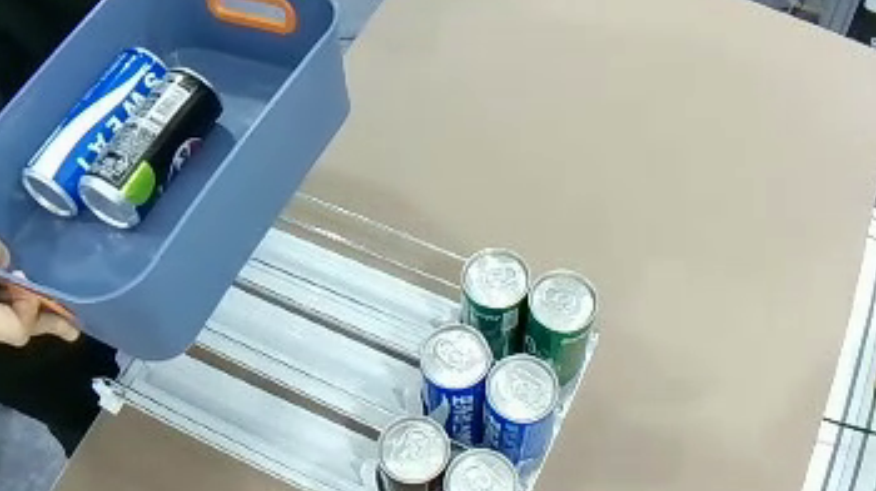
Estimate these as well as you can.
At a 3.2 centimetres opening, is the dark can at column 151, row 149 narrow enough for the gripper fingers?
Options: Yes | No
No
Toward which side of the frame must the rack at column 301, row 366 be moved to get to the blue-and-white can at column 83, row 134? Say left or right.
Options: right | left
left
To get the blue bin at column 141, row 286 to the blue-and-white can at column 83, row 134, which way does it have to go in the frame: down or up?
Options: up | down
up
Which way in the image, up or down, should the robot move the dark can at column 151, row 149 to put it at the blue bin at column 141, row 286?
Options: up | down
down
